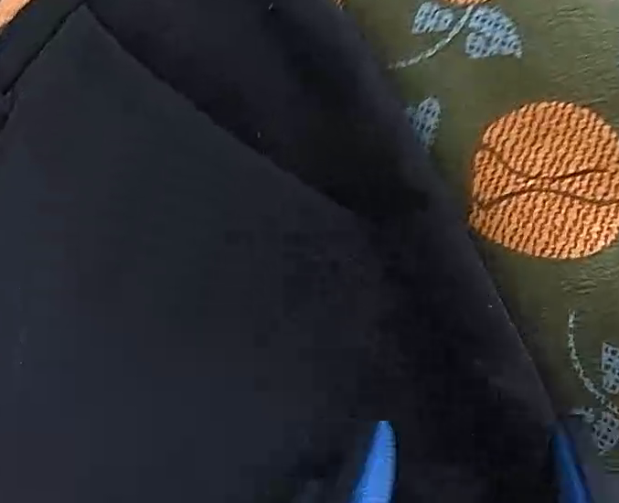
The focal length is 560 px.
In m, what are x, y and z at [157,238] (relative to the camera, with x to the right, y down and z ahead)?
(-0.042, -0.004, 0.150)

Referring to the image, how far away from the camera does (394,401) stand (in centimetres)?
11.6

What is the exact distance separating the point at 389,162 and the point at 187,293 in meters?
0.060

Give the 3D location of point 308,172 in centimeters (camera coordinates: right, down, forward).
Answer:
(-0.1, -1.9, 13.5)

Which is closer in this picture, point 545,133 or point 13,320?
point 545,133

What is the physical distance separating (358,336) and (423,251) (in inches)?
0.92

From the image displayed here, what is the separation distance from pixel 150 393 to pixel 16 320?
0.200 ft

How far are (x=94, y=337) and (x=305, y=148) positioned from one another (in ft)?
0.257

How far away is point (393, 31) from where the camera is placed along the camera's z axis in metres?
0.133

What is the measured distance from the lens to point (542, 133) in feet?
0.366

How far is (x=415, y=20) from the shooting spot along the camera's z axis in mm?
131

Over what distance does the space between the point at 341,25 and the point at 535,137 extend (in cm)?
6.0

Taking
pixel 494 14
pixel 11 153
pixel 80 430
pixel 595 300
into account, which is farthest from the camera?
pixel 11 153

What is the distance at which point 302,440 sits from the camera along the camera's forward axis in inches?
4.83

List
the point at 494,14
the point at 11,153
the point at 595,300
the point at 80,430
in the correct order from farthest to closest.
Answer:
the point at 11,153
the point at 80,430
the point at 494,14
the point at 595,300

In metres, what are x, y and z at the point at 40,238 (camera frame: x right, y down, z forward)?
(-0.089, -0.005, 0.168)

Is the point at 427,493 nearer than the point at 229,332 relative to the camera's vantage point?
Yes

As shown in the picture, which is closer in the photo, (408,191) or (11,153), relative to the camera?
(408,191)

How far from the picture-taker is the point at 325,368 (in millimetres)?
124

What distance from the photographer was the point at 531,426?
0.335ft

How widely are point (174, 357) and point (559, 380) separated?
3.65 inches

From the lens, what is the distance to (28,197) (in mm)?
174

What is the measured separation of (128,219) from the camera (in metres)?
0.157
